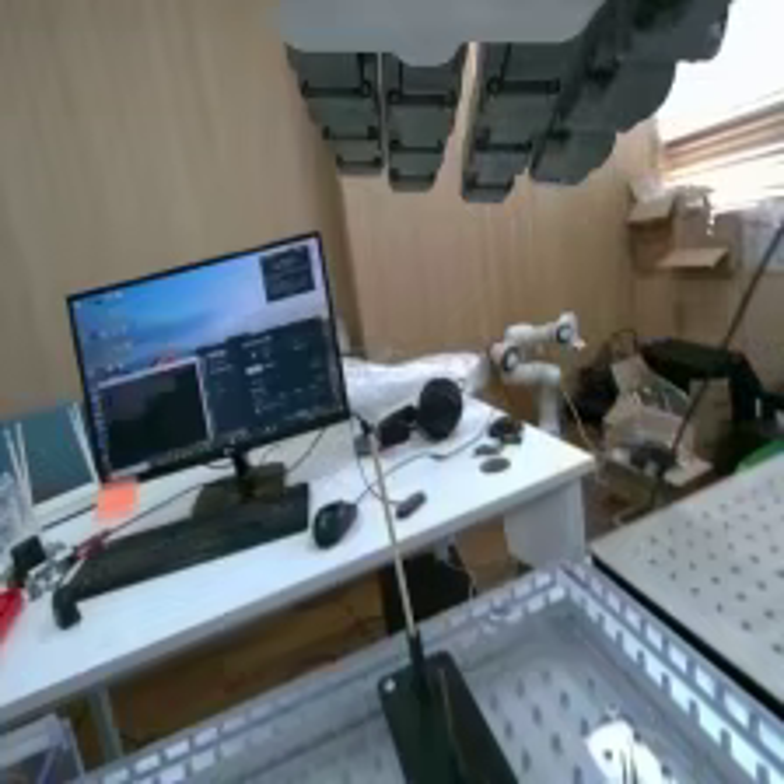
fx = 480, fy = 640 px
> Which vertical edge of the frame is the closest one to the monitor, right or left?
left
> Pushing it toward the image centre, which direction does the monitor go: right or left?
right
